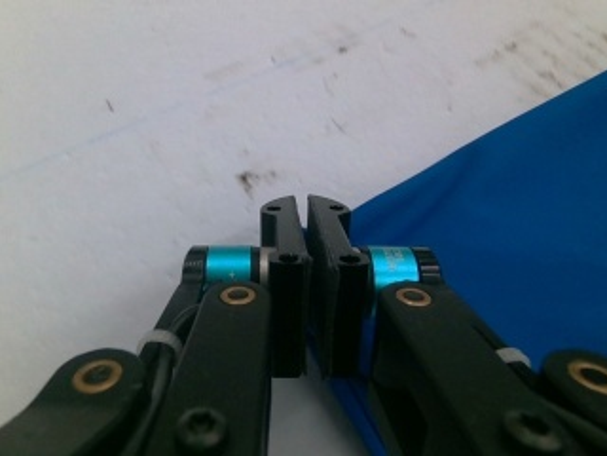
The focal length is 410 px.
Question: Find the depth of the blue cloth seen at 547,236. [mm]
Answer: 130

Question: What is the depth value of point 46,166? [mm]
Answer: 129

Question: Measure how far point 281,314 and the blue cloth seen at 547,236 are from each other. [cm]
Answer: 9.1

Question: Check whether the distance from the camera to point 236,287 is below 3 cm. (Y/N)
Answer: N.

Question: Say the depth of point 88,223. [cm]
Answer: 12.2

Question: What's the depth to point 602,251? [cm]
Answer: 12.9

